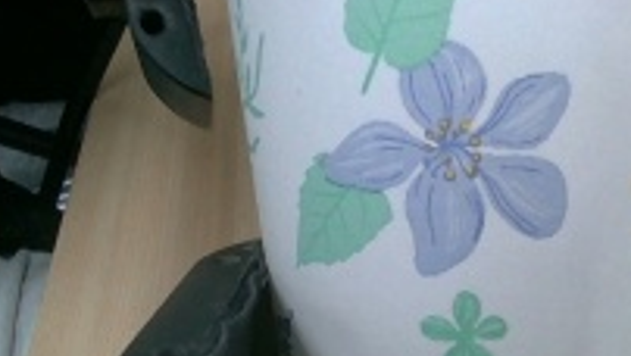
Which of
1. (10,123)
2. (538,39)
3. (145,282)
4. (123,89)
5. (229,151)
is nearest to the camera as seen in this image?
(538,39)

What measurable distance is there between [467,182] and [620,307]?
0.073 feet

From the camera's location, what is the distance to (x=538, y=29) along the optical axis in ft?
0.21

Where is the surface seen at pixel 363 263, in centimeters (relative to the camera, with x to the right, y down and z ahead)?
(0.5, 0.9, 7.3)

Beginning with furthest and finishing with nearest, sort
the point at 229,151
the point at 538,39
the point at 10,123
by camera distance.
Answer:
1. the point at 10,123
2. the point at 229,151
3. the point at 538,39

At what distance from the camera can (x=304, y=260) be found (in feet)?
0.26

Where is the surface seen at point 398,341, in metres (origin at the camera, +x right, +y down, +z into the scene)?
(0.009, 0.018, 0.072)

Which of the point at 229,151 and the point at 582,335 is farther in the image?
the point at 229,151

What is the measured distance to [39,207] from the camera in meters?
0.40

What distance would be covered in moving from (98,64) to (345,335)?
340 mm

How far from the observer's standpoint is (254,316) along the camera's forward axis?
81mm

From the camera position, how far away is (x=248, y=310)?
0.08 meters

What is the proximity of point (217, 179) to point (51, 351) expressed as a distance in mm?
93

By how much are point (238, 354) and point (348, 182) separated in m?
0.02

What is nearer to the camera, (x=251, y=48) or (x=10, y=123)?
(x=251, y=48)

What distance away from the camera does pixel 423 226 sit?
0.227 ft

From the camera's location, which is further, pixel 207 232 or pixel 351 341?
pixel 207 232

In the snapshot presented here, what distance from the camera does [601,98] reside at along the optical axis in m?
0.07

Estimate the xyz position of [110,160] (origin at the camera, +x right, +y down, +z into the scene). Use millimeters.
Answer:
(-92, -7, 332)

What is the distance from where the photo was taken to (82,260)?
0.29 metres

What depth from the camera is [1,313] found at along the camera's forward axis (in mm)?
316

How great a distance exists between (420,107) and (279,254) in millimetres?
26

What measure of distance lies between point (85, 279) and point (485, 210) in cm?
24.3
